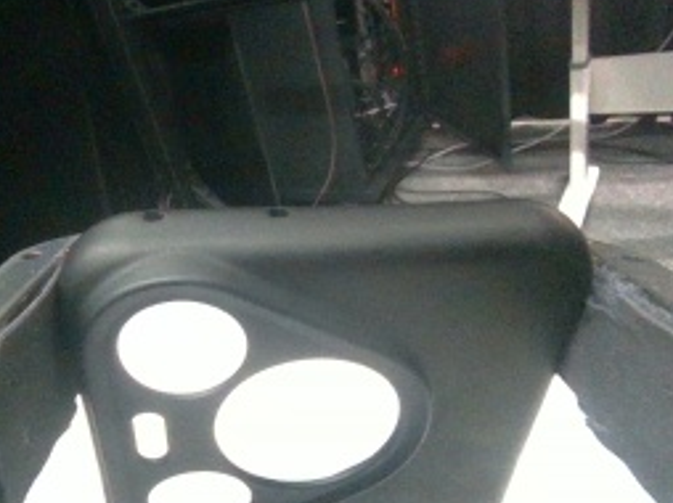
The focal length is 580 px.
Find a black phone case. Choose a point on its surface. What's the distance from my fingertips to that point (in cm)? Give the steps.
Where the fingertips would meet: pixel (306, 270), depth ≈ 11.2 cm
Black phone case: pixel (324, 382), depth ≈ 8.7 cm
Ahead = object depth − fingertip depth = 8.7 − 11.2 = -2.5 cm
Right of the fingertips ≈ 0.1 cm
Down from the fingertips ≈ 1.5 cm
Total distance = √(ahead² + right² + down²) = √((-2.5)² + 0.1² + 1.5²) = 2.9 cm
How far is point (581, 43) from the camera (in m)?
1.41
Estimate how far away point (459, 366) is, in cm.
8.8
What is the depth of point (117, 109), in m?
1.58
